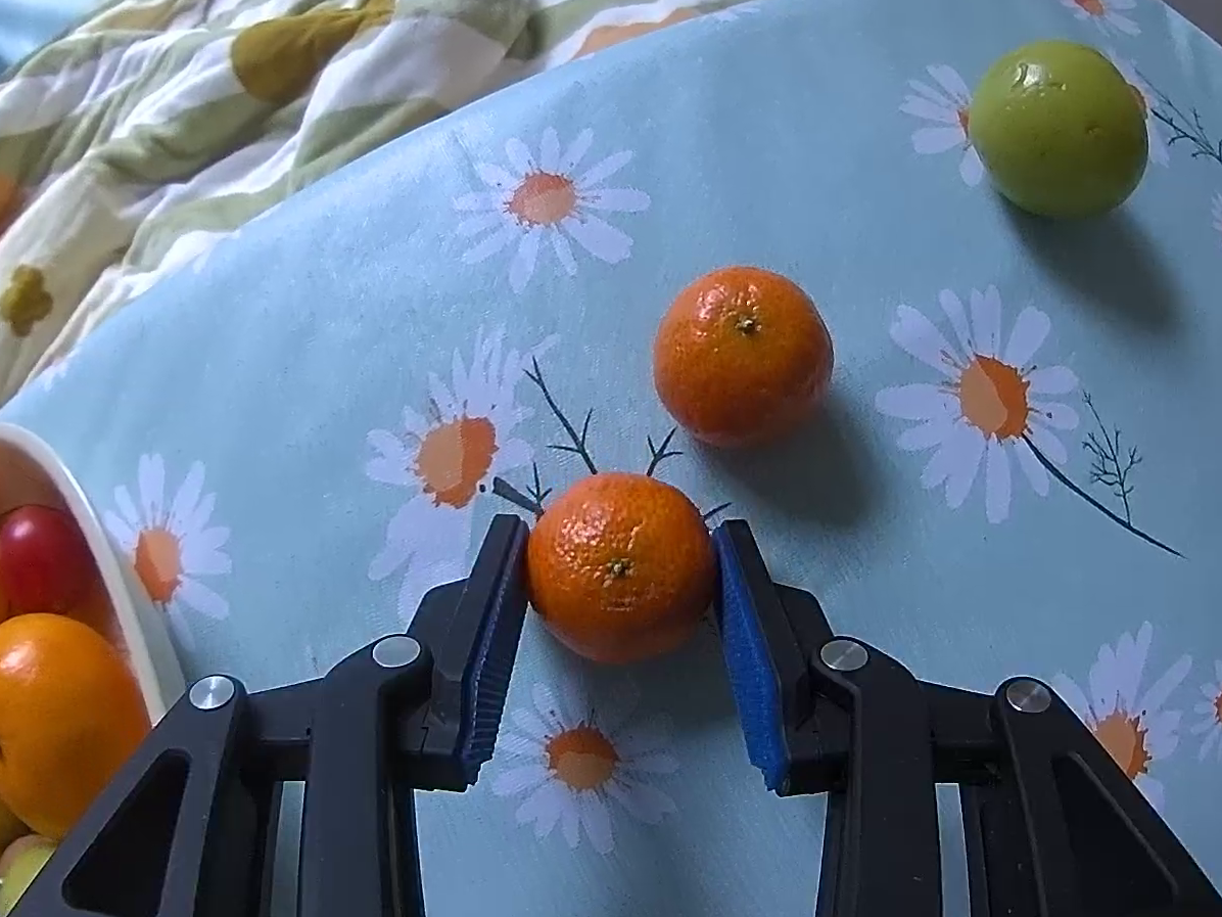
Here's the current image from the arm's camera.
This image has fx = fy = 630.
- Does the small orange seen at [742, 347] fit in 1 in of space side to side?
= no
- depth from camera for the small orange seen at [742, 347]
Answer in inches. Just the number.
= 4.6
